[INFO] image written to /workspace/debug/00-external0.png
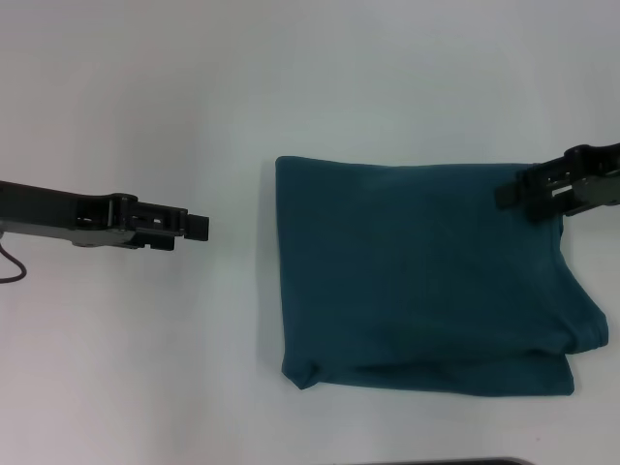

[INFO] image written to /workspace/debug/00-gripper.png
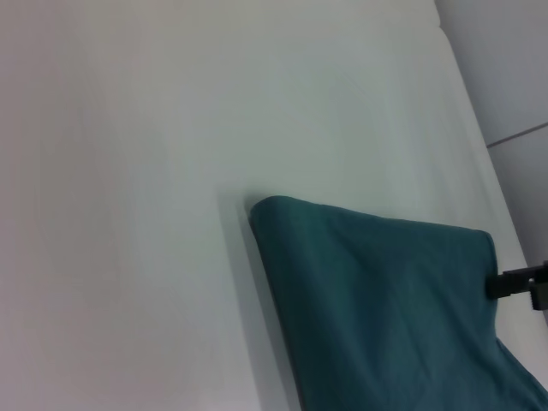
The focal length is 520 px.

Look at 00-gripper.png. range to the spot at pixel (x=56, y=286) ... 20.7 cm
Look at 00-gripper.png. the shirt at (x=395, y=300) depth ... 36.8 cm
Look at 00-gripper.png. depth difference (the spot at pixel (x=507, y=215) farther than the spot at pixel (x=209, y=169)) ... 47.8 cm
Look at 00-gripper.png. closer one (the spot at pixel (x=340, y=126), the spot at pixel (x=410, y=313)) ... the spot at pixel (x=410, y=313)
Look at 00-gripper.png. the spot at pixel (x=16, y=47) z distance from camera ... 22.7 cm
